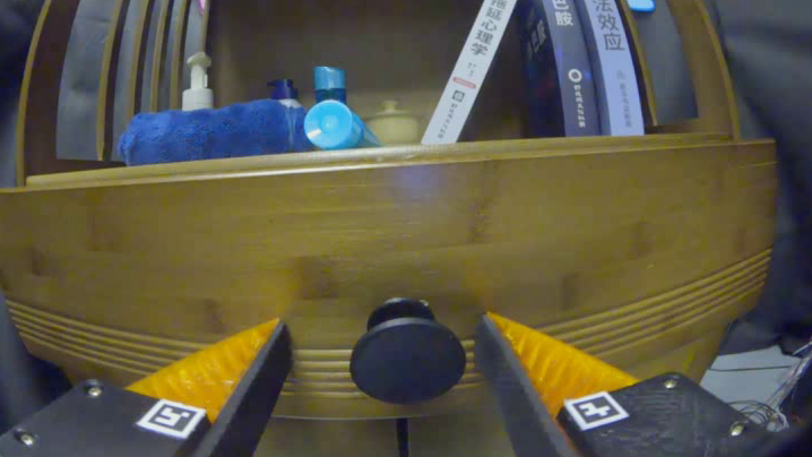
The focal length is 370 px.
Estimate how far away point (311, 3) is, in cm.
53.6
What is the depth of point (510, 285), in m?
0.166
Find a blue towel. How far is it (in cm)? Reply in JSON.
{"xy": [252, 128], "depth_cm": 30.9}
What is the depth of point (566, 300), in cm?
16.8
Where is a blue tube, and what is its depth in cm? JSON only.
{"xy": [337, 131], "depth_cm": 23.3}
